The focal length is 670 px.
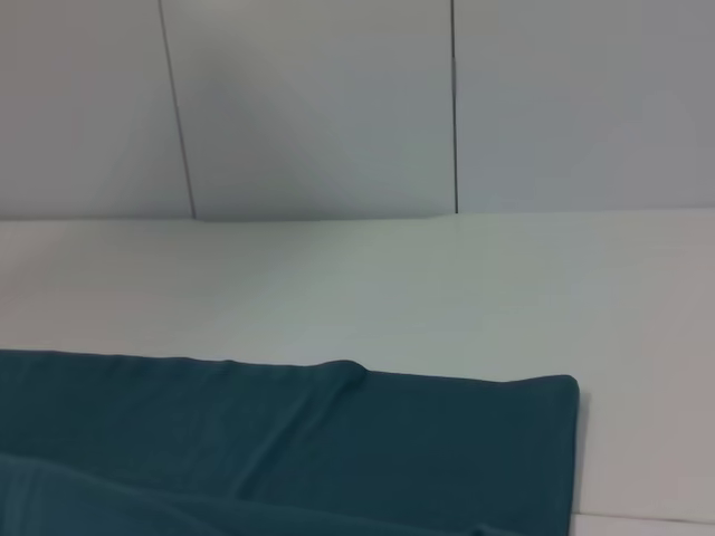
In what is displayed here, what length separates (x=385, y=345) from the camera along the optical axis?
560 millimetres

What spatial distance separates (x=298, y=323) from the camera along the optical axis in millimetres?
616

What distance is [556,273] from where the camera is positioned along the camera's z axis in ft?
2.291

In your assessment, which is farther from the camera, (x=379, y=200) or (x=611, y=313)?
(x=379, y=200)

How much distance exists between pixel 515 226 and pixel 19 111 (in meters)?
0.718

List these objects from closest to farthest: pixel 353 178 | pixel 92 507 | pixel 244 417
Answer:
pixel 92 507, pixel 244 417, pixel 353 178

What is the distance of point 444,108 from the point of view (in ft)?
2.819

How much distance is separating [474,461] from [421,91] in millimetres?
566

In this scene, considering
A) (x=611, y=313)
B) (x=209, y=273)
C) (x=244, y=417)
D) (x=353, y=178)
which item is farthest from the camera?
(x=353, y=178)

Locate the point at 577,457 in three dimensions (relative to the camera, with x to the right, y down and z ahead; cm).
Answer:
(12.5, 11.0, 40.2)

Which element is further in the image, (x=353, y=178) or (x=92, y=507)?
(x=353, y=178)

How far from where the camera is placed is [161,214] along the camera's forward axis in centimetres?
99.9

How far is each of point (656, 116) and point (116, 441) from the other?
71.4 centimetres

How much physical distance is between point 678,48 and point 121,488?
75.9 cm

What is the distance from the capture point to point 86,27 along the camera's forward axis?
90.9 cm

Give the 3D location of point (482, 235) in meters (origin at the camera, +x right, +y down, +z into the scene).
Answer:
(0.146, -0.044, 0.839)

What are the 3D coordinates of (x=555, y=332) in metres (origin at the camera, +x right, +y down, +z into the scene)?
(0.159, 0.051, 0.564)

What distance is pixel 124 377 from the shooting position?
0.538m

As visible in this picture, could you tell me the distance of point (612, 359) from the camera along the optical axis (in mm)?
512

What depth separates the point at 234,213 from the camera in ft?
3.193

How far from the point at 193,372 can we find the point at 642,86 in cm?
62.8

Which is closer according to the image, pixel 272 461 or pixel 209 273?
pixel 272 461

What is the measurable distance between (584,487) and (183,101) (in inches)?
29.25
